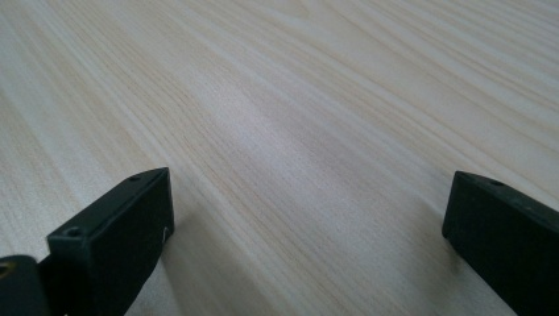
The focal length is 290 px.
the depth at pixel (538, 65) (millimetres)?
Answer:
131 millimetres
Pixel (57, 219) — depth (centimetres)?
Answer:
9.9 centimetres
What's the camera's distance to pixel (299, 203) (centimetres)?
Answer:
10.1 centimetres
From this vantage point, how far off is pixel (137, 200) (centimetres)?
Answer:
6.4 centimetres
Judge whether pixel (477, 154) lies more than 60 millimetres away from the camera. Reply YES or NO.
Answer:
YES
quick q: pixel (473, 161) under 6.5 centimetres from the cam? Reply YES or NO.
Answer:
NO
